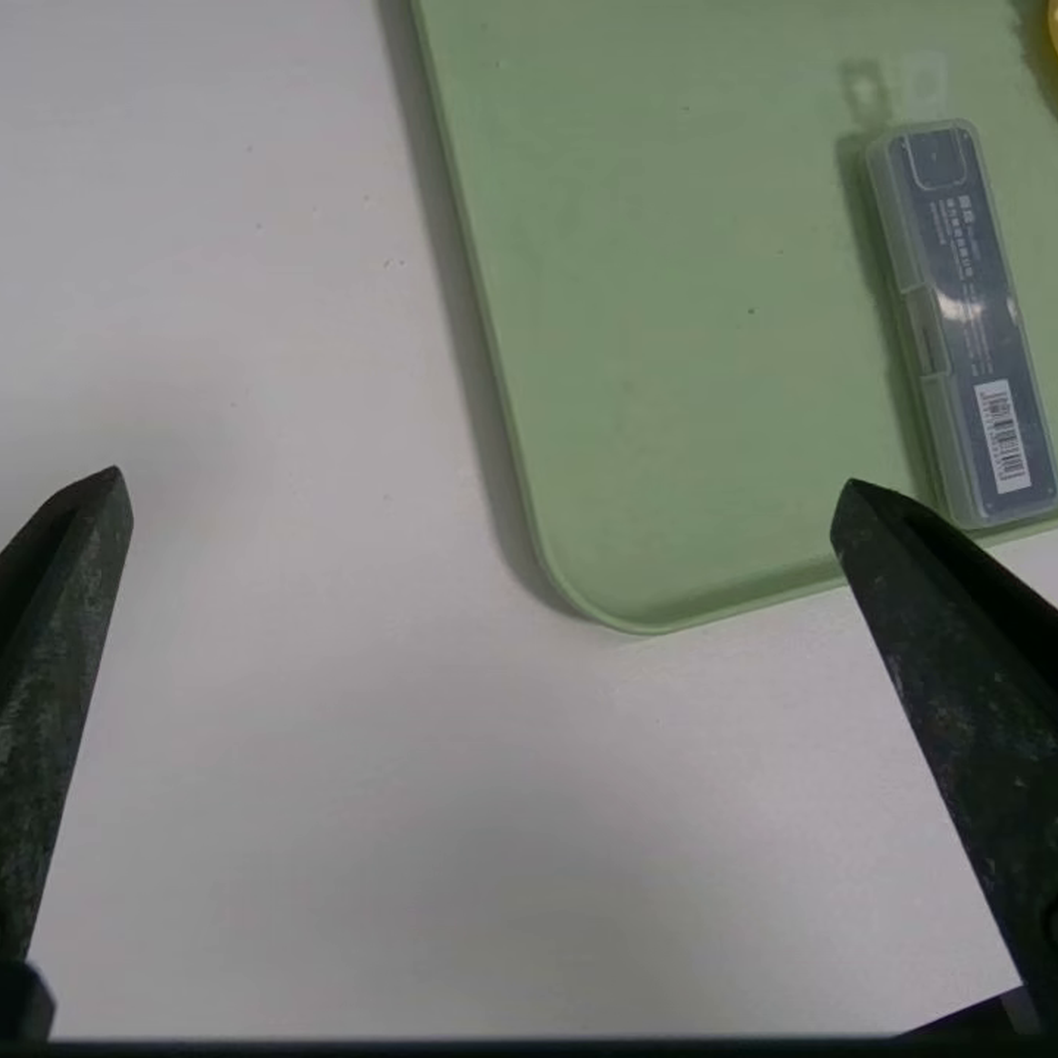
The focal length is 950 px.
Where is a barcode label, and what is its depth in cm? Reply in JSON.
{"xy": [991, 394], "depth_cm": 28.6}
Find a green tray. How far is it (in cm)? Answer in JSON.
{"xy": [659, 122], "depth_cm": 28.4}
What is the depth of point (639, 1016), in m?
0.270
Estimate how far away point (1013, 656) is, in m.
0.088
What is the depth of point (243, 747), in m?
0.250
